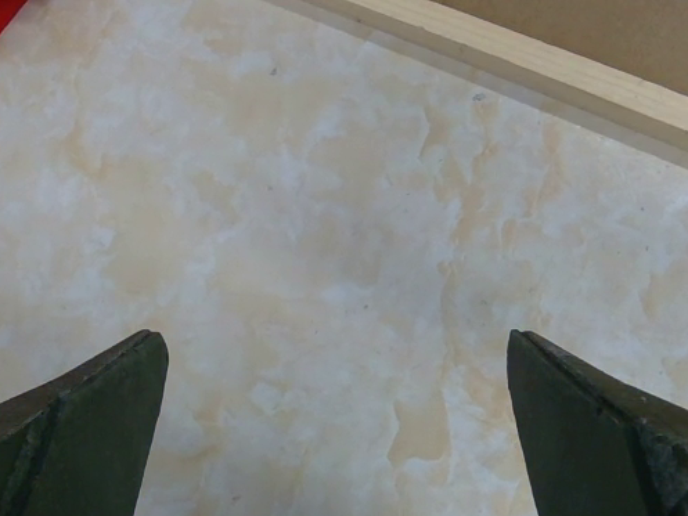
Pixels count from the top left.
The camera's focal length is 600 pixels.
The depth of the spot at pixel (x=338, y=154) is 31.1cm.
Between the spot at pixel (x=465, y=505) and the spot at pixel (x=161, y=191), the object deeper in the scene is the spot at pixel (x=161, y=191).
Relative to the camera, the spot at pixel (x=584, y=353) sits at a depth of 27.6cm.
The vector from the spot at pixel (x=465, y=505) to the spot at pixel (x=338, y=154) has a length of 18.3cm.
